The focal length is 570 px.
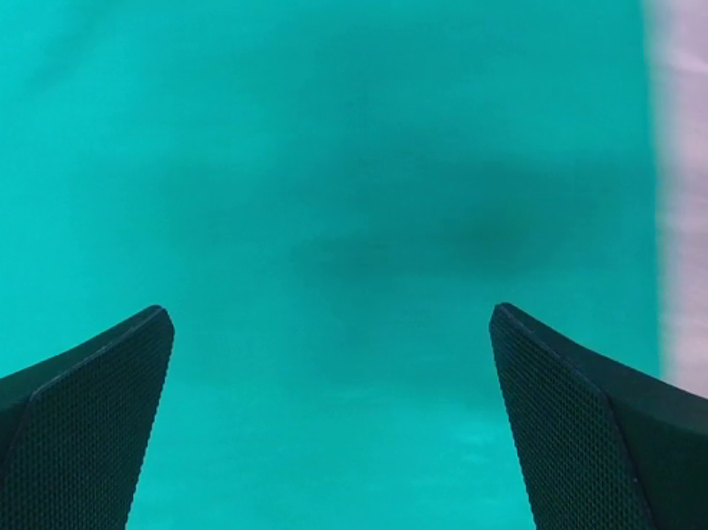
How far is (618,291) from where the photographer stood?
0.199 meters

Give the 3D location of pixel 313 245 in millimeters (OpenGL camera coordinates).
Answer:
(-15, 7, -206)

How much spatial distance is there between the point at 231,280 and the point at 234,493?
0.101 meters

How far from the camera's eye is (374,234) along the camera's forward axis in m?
0.202

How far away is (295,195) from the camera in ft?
0.657

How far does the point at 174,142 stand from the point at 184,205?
0.91 inches

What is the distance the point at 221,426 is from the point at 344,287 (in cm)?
8.4

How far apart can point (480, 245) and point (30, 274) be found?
176 millimetres

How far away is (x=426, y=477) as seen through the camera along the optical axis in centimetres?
23.5

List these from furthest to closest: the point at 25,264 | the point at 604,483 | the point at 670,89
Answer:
the point at 25,264 > the point at 670,89 > the point at 604,483

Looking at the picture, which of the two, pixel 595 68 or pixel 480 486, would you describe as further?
pixel 480 486

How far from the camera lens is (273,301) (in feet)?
0.707

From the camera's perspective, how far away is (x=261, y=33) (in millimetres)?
183

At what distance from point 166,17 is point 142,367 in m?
0.119

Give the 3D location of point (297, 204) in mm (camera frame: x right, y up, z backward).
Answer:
(-20, 22, -201)

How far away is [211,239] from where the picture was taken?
21.0 cm

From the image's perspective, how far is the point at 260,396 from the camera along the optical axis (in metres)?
0.231

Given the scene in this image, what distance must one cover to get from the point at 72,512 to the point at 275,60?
14.2 cm

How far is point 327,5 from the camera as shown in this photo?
177 mm

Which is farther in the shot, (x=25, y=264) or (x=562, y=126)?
(x=25, y=264)

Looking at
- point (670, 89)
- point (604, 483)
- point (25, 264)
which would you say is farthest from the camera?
point (25, 264)

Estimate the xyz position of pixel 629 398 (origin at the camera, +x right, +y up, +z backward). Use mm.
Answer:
(41, -20, -85)

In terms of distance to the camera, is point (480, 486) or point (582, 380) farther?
point (480, 486)
